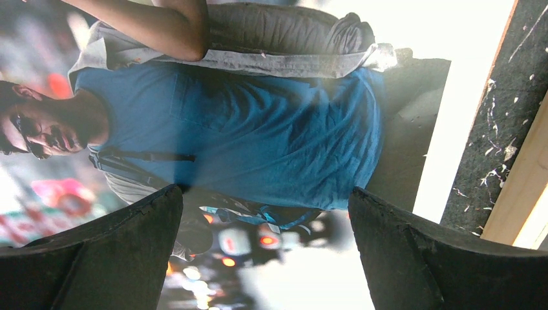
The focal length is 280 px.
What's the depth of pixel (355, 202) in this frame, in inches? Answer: 5.4 in.
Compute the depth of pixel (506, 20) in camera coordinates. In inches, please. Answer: 4.0 in.
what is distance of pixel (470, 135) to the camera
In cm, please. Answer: 13.5 cm.
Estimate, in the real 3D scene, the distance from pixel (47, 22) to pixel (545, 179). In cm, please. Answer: 22.1 cm.
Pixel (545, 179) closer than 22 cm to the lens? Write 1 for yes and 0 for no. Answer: 1
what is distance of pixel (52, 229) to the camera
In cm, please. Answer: 16.8 cm.
